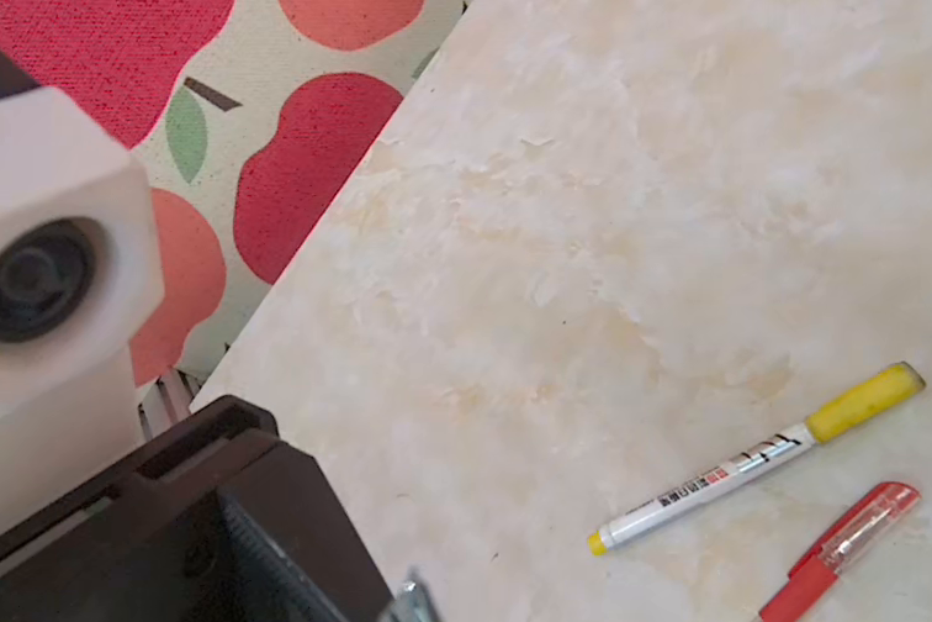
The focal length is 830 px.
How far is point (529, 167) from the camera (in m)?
0.50
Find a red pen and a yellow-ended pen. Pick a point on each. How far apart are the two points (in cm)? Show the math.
Red pen: at (888, 504), depth ≈ 29.3 cm
Yellow-ended pen: at (895, 385), depth ≈ 30.3 cm
Offset across the image ≈ 4.0 cm
Depth offset = 30.3 − 29.3 = 1.0 cm
Distance = √(offset across the image² + depth offset²) = √(4.0² + 1.0²) = 4.1 cm
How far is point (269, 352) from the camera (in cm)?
61.2
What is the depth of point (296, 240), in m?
0.70
